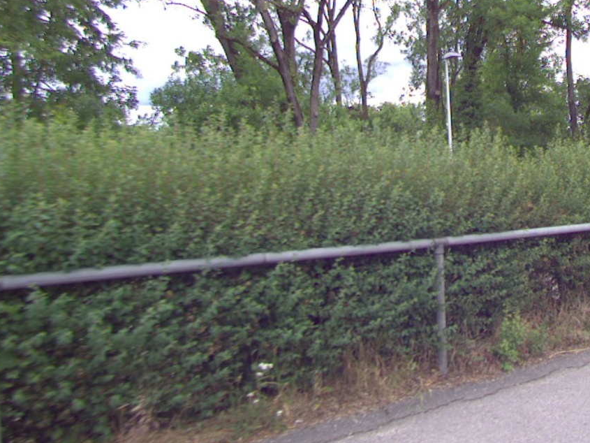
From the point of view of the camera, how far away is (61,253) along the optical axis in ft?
11.2

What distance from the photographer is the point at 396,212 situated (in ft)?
14.8

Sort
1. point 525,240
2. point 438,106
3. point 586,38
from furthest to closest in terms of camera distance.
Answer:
point 438,106 > point 586,38 > point 525,240

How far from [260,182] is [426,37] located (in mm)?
23099

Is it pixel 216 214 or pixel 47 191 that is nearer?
pixel 47 191

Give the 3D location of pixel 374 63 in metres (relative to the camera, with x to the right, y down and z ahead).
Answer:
(4.16, -7.92, 35.63)

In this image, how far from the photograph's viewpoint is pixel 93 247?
3445 mm

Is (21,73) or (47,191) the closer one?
(47,191)

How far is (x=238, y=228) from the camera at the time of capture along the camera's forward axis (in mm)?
3788

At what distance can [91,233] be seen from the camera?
3.45 m

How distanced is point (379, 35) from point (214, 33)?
617 inches

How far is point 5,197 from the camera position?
343 centimetres

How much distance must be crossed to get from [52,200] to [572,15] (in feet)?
72.8

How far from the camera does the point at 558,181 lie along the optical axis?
18.1ft

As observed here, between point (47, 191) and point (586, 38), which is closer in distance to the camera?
point (47, 191)

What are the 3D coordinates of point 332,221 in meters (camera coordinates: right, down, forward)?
(0.23, 0.00, 4.22)

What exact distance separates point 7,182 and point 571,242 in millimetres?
4036

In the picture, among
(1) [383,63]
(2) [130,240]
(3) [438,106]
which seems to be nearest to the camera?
(2) [130,240]

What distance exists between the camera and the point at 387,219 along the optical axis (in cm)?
435

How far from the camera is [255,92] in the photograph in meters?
23.8

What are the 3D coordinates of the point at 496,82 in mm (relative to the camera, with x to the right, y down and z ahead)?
(9822, -6492, 32382)

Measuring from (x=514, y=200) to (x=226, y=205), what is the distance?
235cm

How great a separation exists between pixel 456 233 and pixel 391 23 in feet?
113
